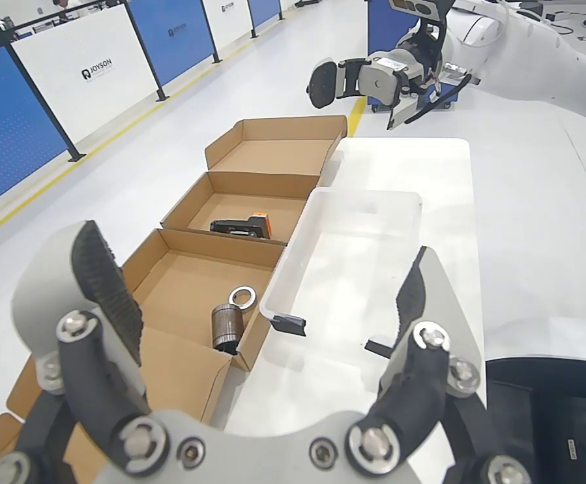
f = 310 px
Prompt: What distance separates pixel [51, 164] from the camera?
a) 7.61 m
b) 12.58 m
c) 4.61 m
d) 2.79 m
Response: d

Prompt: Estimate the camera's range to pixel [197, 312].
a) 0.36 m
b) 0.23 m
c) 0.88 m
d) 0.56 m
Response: d

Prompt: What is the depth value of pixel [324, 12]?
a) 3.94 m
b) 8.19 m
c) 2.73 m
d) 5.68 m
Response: d

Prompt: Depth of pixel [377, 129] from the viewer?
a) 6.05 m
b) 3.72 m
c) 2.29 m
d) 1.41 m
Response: c

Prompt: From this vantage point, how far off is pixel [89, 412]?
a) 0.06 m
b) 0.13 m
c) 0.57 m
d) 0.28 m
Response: a

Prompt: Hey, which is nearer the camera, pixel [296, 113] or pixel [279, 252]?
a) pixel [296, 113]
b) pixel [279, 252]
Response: b

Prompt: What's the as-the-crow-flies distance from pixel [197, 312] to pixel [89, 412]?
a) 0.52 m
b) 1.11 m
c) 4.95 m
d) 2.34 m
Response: a

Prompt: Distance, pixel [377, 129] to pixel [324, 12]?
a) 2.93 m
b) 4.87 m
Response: b

